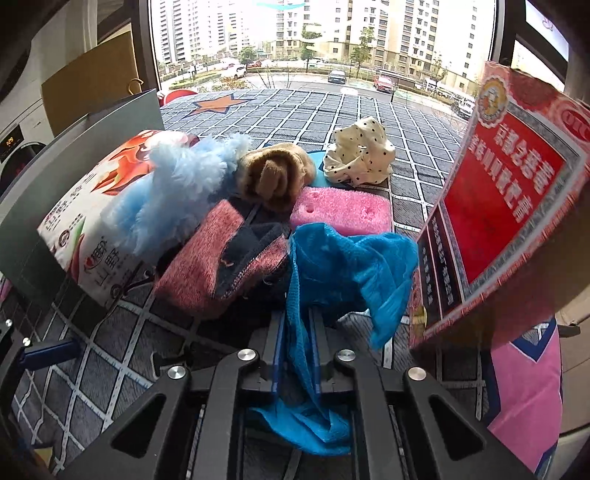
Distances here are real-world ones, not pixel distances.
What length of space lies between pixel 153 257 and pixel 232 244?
0.05m

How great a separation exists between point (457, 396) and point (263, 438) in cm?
12.2

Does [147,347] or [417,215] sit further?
[417,215]

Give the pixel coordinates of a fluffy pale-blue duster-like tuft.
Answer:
(176,192)

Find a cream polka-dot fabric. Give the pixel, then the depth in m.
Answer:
(359, 155), 0.186 m

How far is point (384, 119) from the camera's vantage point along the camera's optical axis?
363mm

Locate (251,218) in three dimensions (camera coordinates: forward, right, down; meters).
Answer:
(0.180, -0.036, -0.028)

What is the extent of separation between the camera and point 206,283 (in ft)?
0.33

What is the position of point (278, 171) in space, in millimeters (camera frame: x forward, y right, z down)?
(150, -12, -56)

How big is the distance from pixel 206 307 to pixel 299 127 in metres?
0.31

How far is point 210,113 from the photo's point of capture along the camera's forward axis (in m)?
0.37

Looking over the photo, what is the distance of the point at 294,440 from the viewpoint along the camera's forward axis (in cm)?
6.7

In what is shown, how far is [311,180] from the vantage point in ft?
0.61

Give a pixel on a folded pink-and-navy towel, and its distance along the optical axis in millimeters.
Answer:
[210, 266], 101 millimeters

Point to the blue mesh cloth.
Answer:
(350, 269)

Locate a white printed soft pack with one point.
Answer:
(84, 222)

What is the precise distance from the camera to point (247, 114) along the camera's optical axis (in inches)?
14.01

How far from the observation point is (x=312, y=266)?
11.2 cm

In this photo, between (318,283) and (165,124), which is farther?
(165,124)

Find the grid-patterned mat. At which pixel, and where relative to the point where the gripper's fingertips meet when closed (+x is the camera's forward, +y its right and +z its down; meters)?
[416, 122], offset (0.246, 0.253, -0.313)

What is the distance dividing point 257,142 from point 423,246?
245mm

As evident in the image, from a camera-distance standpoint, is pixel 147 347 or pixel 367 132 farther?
pixel 367 132

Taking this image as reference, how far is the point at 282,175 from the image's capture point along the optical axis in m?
0.15
